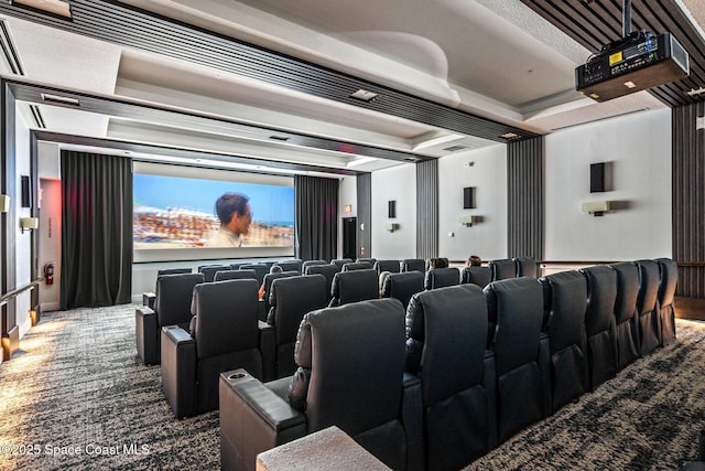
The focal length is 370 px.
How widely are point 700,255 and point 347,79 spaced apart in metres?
5.60

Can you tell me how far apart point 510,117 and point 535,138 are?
144 centimetres

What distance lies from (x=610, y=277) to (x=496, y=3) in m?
2.47

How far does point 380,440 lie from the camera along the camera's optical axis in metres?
1.71

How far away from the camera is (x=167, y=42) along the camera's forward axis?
349 centimetres

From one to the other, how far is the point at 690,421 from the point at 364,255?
9.16 meters

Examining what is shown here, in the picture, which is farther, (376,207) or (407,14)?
(376,207)

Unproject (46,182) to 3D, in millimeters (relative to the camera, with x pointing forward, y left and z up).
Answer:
(7340, 6082, 1052)

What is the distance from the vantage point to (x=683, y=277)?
5508mm

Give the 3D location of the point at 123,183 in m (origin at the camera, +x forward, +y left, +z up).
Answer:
(8.15, 5.05, 1.14)

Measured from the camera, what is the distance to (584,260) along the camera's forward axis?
6477mm

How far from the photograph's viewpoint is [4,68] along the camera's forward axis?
3916mm

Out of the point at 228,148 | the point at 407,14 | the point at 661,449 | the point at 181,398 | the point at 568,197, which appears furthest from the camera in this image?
the point at 228,148

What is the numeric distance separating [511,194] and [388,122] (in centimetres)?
291

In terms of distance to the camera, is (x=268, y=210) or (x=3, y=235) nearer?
(x=3, y=235)

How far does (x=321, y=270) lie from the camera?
492cm

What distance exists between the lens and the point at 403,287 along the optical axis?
3621 millimetres

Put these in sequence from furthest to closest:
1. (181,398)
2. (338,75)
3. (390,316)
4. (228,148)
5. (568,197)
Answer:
1. (228,148)
2. (568,197)
3. (338,75)
4. (181,398)
5. (390,316)

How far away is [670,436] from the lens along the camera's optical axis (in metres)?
2.33

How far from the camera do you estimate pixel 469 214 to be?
8.39 m

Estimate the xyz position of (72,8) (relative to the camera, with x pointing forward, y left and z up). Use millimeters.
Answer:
(2910, 2212, 1790)

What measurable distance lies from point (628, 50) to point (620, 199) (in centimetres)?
410

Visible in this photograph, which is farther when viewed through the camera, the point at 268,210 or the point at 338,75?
the point at 268,210
